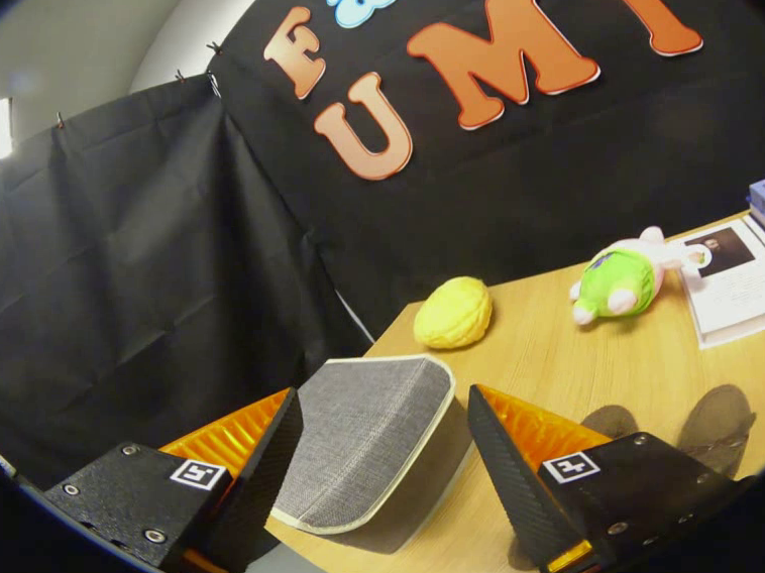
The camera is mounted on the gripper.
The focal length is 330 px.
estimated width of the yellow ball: 139 millimetres
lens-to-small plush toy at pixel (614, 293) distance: 364 millimetres
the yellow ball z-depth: 580 millimetres
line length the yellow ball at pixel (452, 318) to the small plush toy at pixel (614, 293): 293 millimetres
